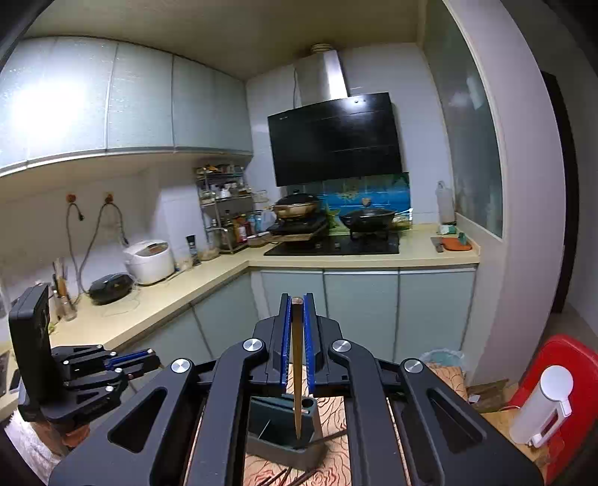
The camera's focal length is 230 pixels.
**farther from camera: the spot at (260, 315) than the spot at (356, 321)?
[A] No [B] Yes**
B

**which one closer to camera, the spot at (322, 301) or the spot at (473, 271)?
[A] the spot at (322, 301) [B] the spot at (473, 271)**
B

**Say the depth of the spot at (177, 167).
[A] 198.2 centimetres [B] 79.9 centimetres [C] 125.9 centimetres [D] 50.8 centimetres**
C

